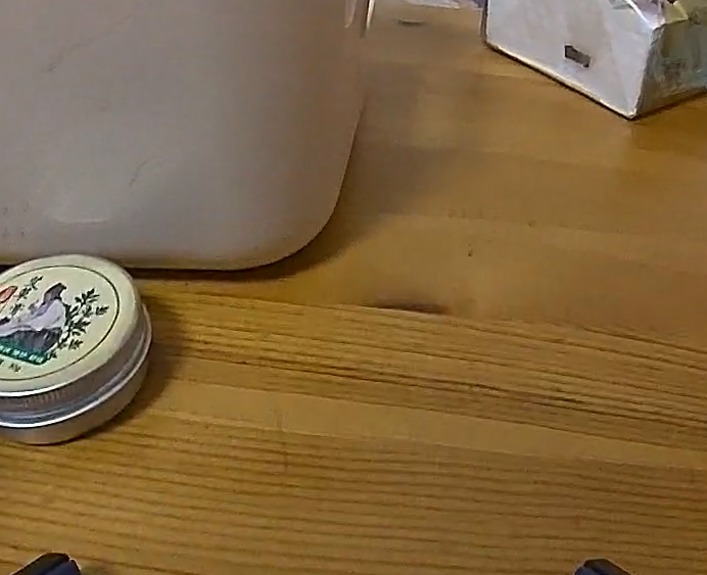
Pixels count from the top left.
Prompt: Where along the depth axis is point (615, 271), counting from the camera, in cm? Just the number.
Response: 24.1

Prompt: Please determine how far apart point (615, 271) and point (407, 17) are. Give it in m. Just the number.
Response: 0.233

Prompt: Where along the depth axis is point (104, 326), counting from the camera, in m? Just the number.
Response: 0.179

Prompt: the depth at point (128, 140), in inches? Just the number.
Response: 7.3

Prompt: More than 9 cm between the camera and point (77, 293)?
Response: Yes.

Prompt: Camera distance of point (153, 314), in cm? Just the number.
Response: 21.3

